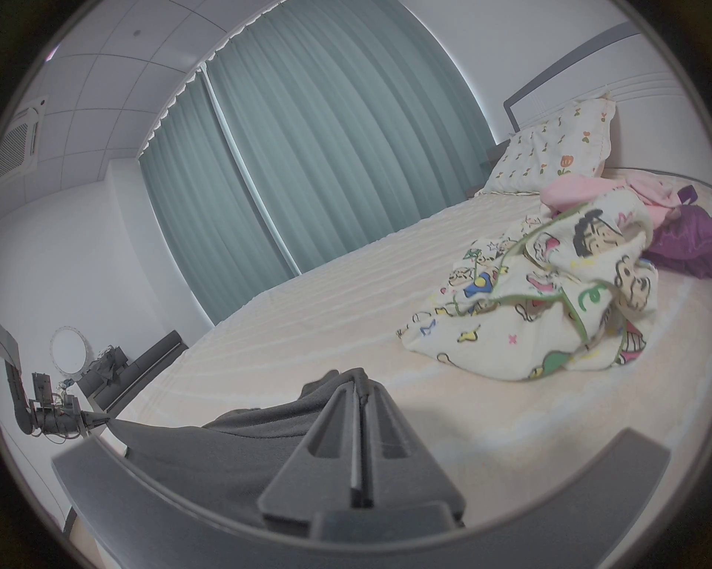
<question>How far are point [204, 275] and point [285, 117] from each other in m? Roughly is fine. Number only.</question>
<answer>1.8</answer>
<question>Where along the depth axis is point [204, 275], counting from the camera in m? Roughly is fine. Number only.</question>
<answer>1.8</answer>
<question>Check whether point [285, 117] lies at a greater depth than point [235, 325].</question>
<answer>yes</answer>
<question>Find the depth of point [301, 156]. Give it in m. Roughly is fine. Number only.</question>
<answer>1.2</answer>
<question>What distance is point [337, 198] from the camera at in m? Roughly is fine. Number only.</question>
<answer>1.3</answer>
